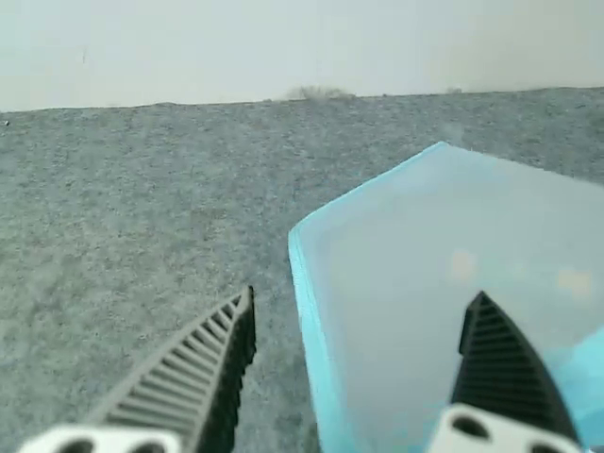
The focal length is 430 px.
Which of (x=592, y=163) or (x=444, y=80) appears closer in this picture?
(x=592, y=163)

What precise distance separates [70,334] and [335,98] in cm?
28.6

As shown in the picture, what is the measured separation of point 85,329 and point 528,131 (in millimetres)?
346

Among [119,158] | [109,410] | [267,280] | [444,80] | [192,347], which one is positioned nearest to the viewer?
[109,410]

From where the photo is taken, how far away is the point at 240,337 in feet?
0.35

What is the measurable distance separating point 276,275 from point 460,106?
0.24m

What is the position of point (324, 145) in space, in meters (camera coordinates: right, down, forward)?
(0.019, -0.067, 0.341)

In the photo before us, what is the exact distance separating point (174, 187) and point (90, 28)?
15.6 cm

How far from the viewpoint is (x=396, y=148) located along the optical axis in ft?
1.10

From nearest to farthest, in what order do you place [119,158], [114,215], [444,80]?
1. [114,215]
2. [119,158]
3. [444,80]

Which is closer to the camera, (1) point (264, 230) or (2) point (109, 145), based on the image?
(1) point (264, 230)

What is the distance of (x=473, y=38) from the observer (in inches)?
14.83

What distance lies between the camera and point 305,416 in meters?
0.20

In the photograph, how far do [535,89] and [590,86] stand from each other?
0.05 metres

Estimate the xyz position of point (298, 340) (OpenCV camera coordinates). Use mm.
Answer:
(-1, 59, 224)

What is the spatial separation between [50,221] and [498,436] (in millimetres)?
303

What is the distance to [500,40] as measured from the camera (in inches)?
14.94

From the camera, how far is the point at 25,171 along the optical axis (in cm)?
32.9

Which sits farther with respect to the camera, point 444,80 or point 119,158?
point 444,80

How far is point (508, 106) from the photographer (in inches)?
14.61

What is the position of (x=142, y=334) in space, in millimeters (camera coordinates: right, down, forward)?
(-85, 57, 229)

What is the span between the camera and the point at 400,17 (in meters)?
0.36

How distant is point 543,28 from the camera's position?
37.4cm
